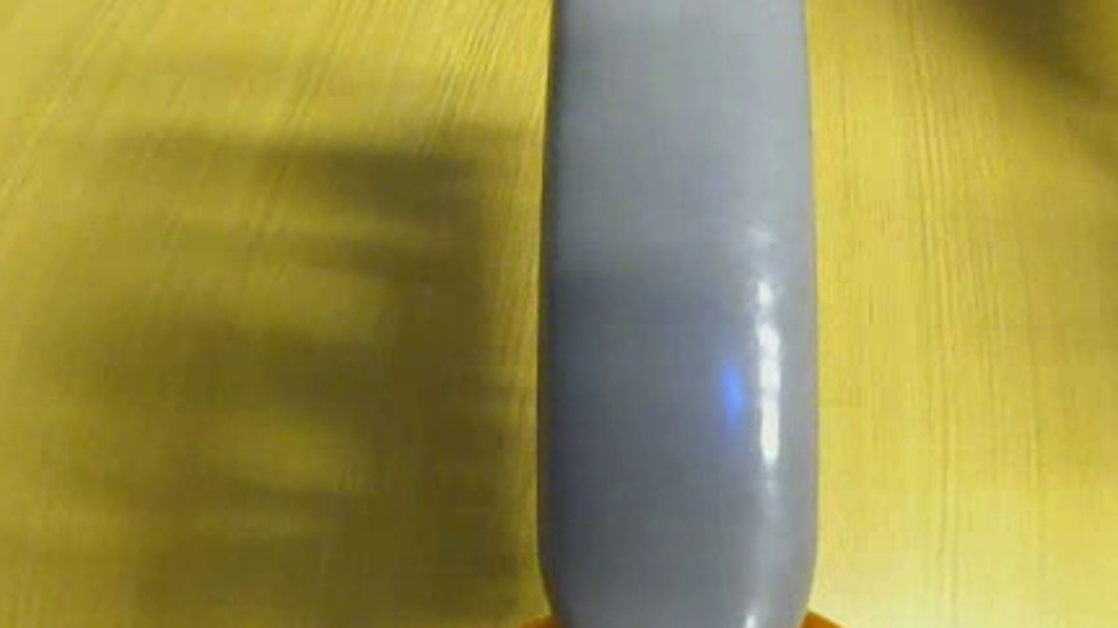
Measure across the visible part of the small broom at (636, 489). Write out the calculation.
Actual span: about 3.8 cm
Edges: (540, 489), (815, 489)
Apparent span = 815 - 540 = 275 px
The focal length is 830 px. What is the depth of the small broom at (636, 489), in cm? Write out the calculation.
Depth = focal length * actual span / apparent span = 830 * 3.8 / 275 = 11.5 cm
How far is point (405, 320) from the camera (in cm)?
23.8
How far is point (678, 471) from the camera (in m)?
0.105
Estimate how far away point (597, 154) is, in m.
0.115
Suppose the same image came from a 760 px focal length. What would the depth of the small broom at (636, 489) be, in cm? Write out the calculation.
Depth = focal length * actual span / apparent span = 760 * 3.8 / 275 = 10.5 cm
